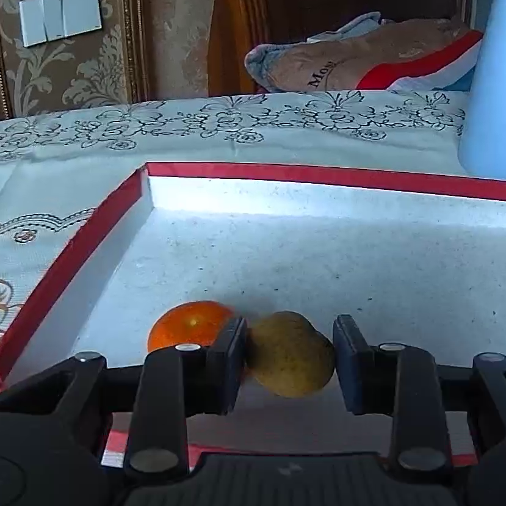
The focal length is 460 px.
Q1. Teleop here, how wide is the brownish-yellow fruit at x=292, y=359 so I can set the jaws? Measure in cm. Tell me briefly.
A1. In reality, the brownish-yellow fruit at x=292, y=359 is 3.0 cm wide.

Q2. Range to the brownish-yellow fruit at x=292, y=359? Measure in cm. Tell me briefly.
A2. The depth of the brownish-yellow fruit at x=292, y=359 is 13.4 cm.

